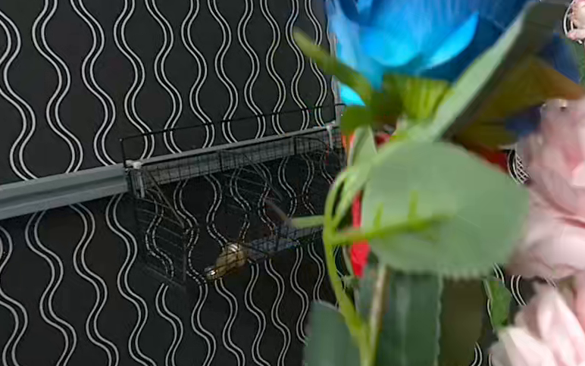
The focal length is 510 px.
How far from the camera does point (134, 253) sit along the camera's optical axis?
68.7cm

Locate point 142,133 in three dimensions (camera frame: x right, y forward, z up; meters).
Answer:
(-0.177, 0.676, 0.058)

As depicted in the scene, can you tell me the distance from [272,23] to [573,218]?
2.313 ft

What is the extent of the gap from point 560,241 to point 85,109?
2.021ft

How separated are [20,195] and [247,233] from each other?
0.29 m

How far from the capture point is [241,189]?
0.76 meters

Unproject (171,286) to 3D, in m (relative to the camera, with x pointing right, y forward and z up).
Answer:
(-0.151, 0.718, -0.127)

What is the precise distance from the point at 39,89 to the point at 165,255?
0.23m

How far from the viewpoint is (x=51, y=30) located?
61.1 centimetres

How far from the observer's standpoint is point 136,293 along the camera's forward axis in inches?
27.32

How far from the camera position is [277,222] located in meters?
0.80

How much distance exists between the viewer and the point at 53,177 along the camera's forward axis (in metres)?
0.62

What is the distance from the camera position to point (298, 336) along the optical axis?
84.3 centimetres

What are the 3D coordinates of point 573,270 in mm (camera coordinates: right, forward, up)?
(61, 101, -18)

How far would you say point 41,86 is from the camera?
0.61m

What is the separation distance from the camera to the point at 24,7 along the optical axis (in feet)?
1.95

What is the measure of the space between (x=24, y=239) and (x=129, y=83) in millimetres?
199
